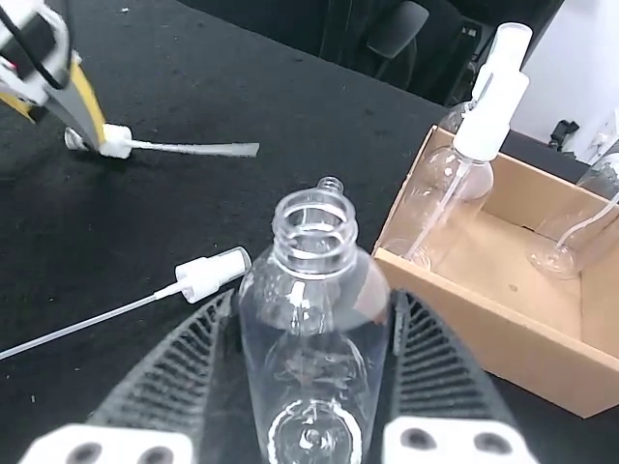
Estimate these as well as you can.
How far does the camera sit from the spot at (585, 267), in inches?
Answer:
Somewhere near 13.2in.
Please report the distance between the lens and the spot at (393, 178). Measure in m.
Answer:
Its depth is about 0.380m.
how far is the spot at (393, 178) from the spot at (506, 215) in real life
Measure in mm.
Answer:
Just about 98mm.
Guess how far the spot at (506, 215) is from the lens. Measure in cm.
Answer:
Somewhere near 36.8cm.
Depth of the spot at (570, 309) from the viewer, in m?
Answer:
Around 0.321m.
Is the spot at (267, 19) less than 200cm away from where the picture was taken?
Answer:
yes
